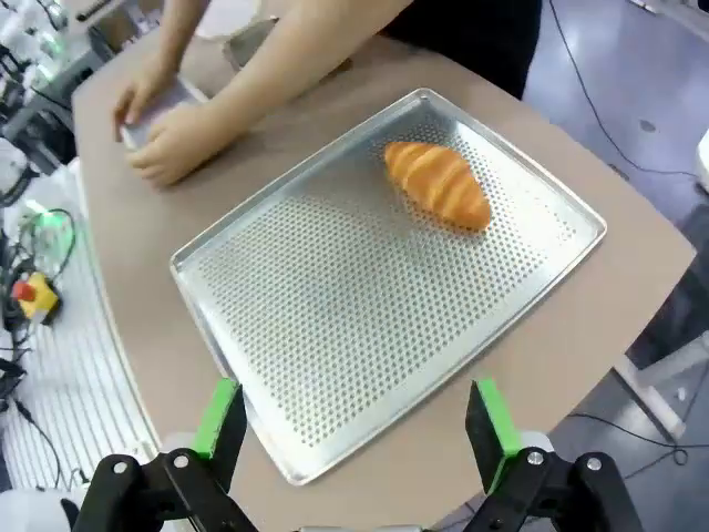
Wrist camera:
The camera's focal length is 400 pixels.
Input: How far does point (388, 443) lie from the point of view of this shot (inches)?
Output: 13.0 inches
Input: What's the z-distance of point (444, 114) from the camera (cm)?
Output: 48.1 centimetres
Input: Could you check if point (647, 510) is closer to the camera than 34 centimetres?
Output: nope
